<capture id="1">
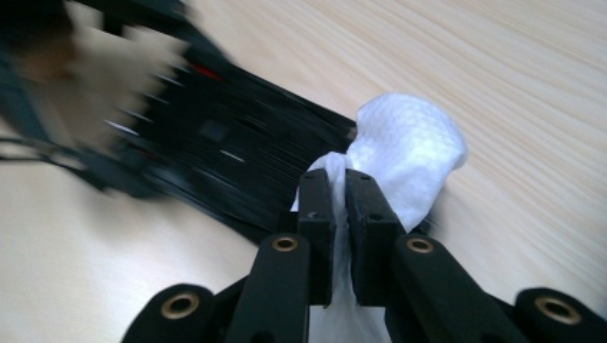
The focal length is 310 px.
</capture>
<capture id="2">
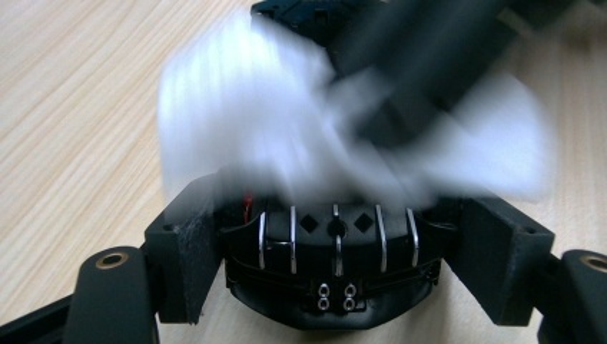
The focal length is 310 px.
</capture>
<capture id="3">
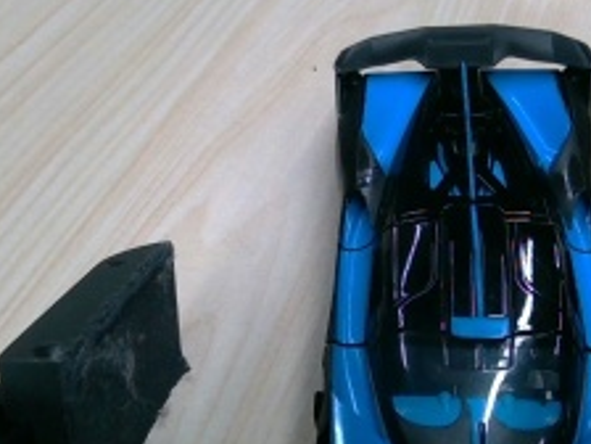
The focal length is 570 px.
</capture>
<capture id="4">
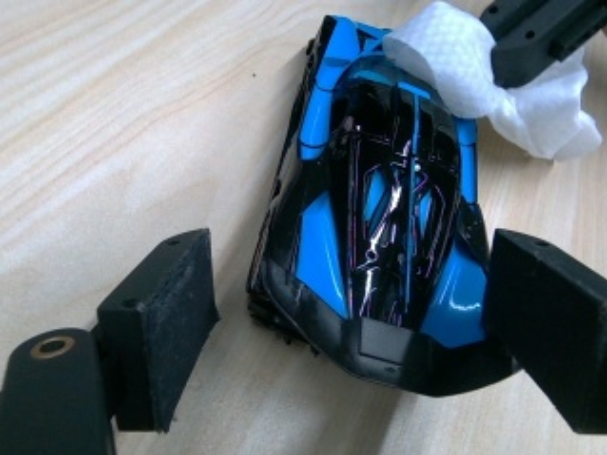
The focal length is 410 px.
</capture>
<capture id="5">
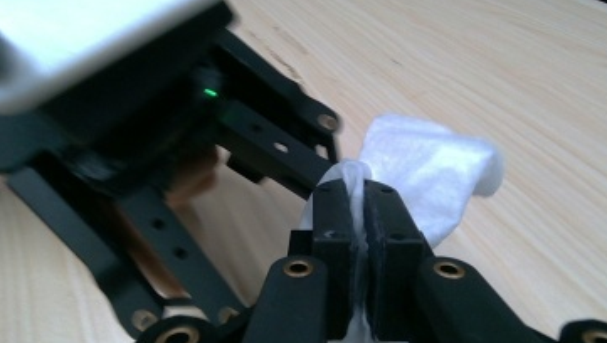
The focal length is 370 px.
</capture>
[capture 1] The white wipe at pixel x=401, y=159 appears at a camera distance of 9.7 cm.
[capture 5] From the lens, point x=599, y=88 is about 27.6 cm away.
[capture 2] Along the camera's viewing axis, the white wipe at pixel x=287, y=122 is 6.7 cm out.
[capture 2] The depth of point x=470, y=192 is 7.6 cm.
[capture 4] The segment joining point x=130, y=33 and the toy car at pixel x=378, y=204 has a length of 12.0 cm.
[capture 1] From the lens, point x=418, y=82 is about 19.5 cm away.
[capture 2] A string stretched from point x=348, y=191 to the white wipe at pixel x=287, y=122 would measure 2.1 cm.
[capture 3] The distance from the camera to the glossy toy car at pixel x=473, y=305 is 12.1 cm.
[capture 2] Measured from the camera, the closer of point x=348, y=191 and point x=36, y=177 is point x=348, y=191.
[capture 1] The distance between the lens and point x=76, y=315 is 12.9 cm.
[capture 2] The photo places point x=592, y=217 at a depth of 11.1 cm.
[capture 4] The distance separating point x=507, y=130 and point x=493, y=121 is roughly 0.7 cm.
